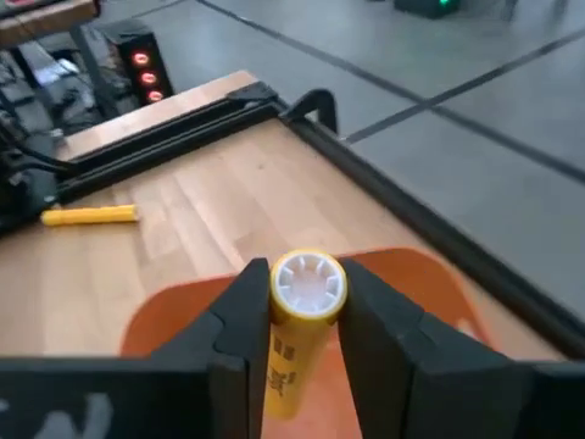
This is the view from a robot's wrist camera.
Distance of pixel (83,270) from the lens? Report lengths in metres. Answer: Approximately 0.40 m.
Distance of pixel (468,24) from the lens? Report lengths in metres. Answer: Approximately 3.03 m.
Distance of pixel (304,77) from the lens? Report lengths in metres. Answer: Approximately 2.75 m.
Distance of pixel (397,70) from the lens? Report lengths in metres. Answer: Approximately 2.63 m.
Distance of pixel (22,303) from the lens? Report lengths in metres. Answer: Approximately 0.37 m.
Distance of pixel (421,67) from the lens? Report lengths in metres. Answer: Approximately 2.62 m.
